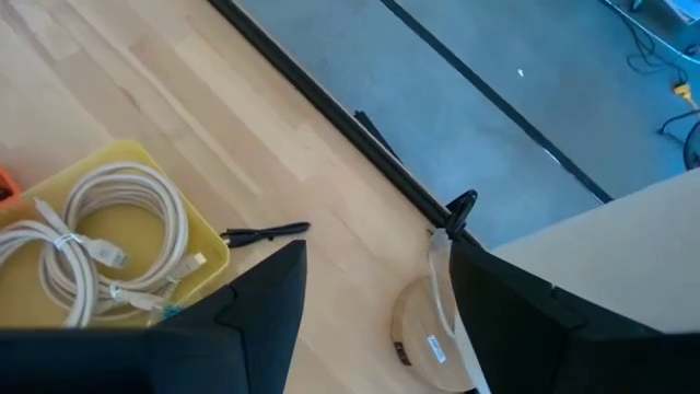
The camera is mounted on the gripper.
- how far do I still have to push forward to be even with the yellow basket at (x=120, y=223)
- Something like 0.282 m.
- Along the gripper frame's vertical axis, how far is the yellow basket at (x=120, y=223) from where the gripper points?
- It's 0.123 m down.
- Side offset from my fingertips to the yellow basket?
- Probably 0.280 m to the left.
